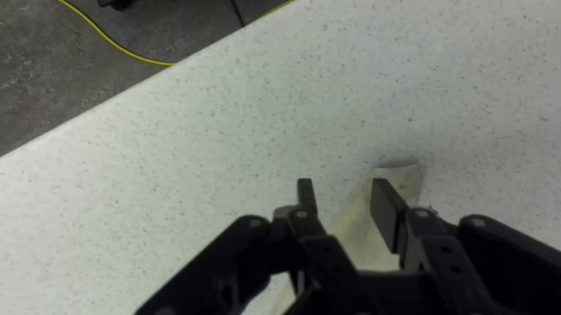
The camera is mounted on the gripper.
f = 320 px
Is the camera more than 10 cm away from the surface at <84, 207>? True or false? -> true
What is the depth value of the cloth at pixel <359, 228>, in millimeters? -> 243 mm or so.
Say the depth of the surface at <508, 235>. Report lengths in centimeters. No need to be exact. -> 11 cm.
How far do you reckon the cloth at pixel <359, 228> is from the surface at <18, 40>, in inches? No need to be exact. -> Best guess: 53 in.
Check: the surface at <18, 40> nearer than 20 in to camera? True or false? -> false
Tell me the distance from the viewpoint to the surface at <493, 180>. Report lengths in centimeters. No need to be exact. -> 25 cm, roughly.
